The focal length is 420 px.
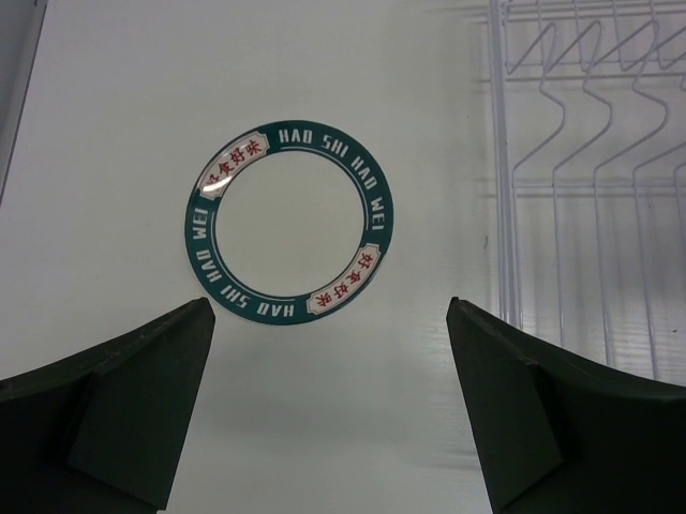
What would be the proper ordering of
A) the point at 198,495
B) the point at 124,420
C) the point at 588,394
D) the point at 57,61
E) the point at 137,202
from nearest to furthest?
the point at 588,394
the point at 124,420
the point at 198,495
the point at 137,202
the point at 57,61

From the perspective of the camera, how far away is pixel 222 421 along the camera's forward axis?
1.116 feet

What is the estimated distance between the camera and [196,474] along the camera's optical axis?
334 mm

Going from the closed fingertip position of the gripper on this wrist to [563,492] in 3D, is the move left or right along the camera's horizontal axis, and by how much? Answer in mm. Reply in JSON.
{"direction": "right", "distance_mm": 46}

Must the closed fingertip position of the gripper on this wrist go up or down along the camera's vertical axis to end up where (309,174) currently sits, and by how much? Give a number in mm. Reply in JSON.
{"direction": "up", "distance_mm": 93}

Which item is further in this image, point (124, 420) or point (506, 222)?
point (506, 222)

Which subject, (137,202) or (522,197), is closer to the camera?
(522,197)

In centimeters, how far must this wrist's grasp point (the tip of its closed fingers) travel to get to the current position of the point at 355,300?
20.0

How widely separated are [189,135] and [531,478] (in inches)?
15.84

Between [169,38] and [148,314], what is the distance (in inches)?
11.20

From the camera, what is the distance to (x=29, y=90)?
1.438 feet

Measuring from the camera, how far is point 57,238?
0.394 meters

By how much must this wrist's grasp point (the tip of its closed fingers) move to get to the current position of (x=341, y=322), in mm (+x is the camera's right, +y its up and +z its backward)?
(2, -35, -196)

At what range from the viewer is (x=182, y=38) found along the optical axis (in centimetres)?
42.8

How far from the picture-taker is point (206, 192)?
0.385 meters

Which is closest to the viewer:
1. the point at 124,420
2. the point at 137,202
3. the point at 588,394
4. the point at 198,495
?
the point at 588,394

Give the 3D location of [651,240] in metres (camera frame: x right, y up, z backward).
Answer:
(0.242, 0.014, -0.331)

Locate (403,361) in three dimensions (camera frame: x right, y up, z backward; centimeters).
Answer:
(4.5, -8.3, -33.3)

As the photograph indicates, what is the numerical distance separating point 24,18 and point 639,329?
2.238 ft

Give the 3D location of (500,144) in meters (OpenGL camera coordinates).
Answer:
(0.133, 0.099, -0.363)

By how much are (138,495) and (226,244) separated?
0.289 meters

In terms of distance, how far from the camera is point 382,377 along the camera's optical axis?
33.3cm

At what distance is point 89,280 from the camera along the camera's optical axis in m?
0.381

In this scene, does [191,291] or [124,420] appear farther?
[191,291]

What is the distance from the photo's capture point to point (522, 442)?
0.089 m

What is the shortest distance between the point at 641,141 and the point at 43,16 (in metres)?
0.605
